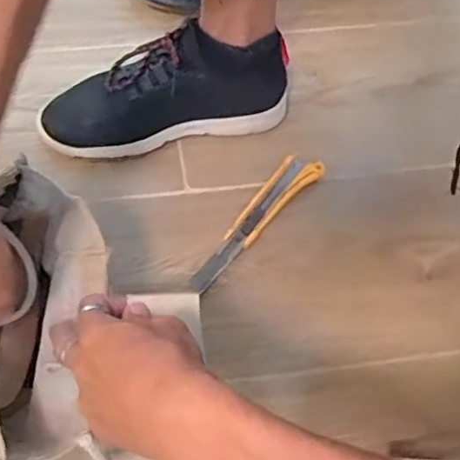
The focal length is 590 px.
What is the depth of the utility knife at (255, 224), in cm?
60.6
